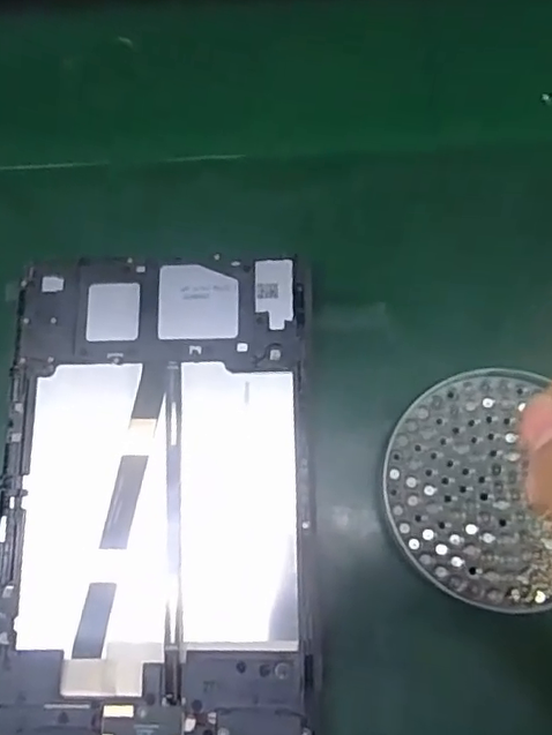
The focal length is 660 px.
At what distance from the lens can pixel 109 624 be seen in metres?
0.305

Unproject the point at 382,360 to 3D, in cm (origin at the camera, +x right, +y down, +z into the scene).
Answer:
(5.8, -0.4, 35.9)

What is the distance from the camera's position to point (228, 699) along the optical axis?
0.292m

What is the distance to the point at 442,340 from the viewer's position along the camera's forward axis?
1.170 feet

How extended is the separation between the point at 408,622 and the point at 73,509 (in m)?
0.173

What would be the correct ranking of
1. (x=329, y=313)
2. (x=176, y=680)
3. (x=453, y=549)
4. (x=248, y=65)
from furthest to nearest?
(x=248, y=65) → (x=329, y=313) → (x=453, y=549) → (x=176, y=680)

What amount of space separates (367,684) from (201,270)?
0.224m

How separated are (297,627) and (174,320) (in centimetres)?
16.4

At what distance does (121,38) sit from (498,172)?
254 mm

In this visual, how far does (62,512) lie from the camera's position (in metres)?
0.319

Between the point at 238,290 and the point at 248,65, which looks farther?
the point at 248,65

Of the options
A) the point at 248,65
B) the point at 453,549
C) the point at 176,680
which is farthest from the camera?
the point at 248,65

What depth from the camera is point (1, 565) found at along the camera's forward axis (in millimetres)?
310

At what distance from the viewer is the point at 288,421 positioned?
1.076ft

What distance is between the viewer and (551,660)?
0.315m

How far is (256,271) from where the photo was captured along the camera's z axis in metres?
0.351

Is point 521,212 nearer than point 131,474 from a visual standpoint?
No

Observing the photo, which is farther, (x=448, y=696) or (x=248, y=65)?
(x=248, y=65)

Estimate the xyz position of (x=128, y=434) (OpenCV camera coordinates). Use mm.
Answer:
(-74, 34, 329)

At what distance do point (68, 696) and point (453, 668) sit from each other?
0.597ft

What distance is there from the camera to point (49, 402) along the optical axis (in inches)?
13.25

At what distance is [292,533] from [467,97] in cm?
28.8

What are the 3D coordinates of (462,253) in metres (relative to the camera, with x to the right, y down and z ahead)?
(0.102, -0.062, 0.366)
